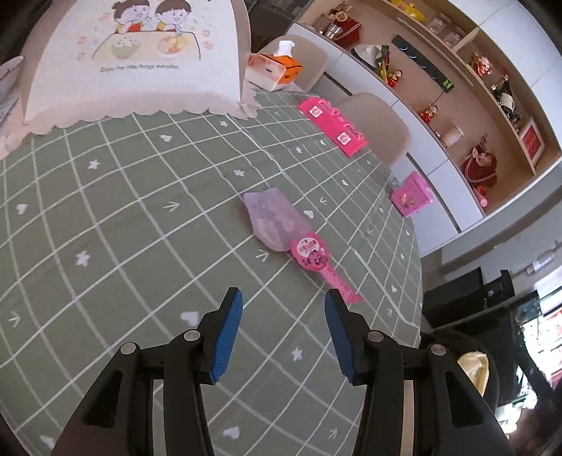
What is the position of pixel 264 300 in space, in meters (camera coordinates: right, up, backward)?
(-0.015, -0.069, -0.203)

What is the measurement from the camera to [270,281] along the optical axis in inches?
8.53

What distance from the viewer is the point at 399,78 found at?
3.345 feet

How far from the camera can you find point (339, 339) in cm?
8.4

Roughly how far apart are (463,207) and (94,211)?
4.793 ft

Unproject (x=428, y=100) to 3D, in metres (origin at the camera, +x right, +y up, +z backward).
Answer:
(0.934, 0.822, -0.999)

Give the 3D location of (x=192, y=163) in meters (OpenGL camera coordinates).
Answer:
(-0.103, 0.076, -0.236)

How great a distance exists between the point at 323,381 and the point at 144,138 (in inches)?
13.47

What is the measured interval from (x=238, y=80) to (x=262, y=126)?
0.315 ft

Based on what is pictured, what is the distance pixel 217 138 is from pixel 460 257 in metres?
3.245

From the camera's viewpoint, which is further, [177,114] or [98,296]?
[177,114]

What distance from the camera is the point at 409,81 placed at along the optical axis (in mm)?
1005

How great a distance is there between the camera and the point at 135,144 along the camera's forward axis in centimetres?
20.4

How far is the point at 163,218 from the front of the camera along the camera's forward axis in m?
0.187

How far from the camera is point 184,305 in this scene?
162 millimetres

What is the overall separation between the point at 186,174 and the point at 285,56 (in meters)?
0.425

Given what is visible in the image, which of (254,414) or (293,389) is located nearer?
(254,414)

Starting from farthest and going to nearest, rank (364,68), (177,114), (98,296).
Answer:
(364,68), (177,114), (98,296)

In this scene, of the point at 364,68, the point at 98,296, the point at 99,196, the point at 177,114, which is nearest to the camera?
the point at 98,296

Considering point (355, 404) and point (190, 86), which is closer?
point (355, 404)

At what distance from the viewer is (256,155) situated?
30.2cm

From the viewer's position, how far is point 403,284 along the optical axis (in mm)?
351

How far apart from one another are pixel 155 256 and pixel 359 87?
129.6 cm
